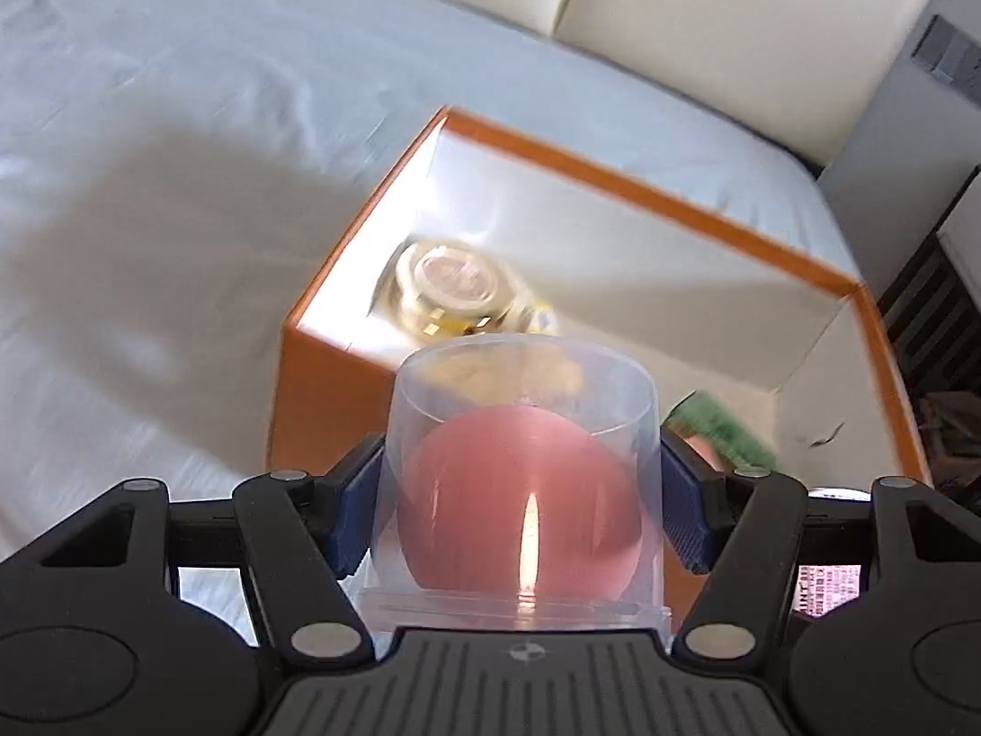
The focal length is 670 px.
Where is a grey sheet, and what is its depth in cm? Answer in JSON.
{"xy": [90, 140], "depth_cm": 42.7}
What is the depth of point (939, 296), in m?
1.104
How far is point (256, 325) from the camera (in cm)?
36.5
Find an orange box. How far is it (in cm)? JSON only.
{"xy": [725, 311], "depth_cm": 43.8}
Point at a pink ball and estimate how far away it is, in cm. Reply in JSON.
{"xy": [514, 502], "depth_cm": 11.1}
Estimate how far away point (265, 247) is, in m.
0.415
